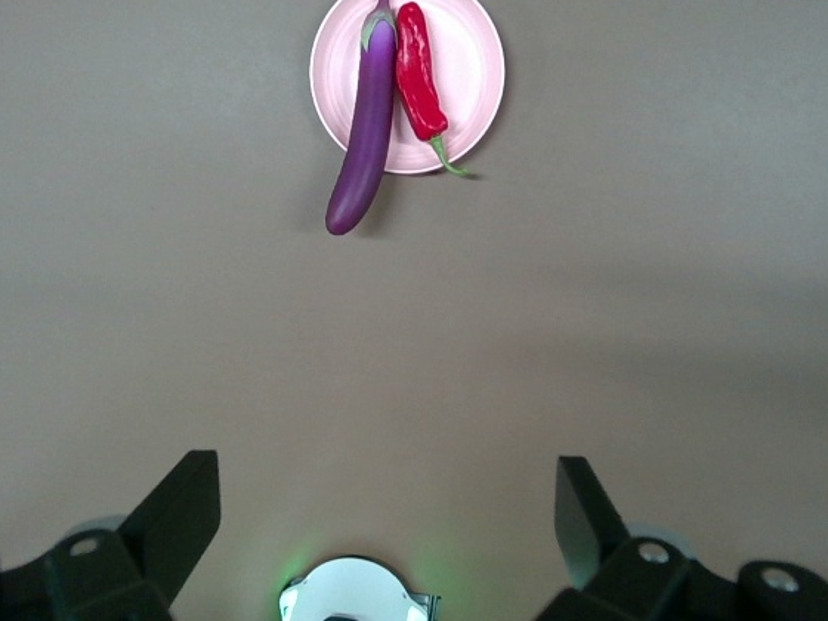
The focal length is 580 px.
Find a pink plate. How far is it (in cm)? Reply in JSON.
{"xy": [465, 37], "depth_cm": 58.3}
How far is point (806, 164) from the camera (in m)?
0.59
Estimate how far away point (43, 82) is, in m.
0.63
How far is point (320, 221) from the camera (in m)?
0.64
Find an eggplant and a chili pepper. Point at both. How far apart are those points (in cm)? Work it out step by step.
Eggplant: at (365, 158), depth ≈ 55.4 cm
Chili pepper: at (414, 62), depth ≈ 56.1 cm
Gap across the image ≈ 10.7 cm
Depth gap = 56.1 − 55.4 = 0.7 cm
Distance = √(gap across the image² + depth gap²) = √(10.7² + 0.7²) = 10.7 cm
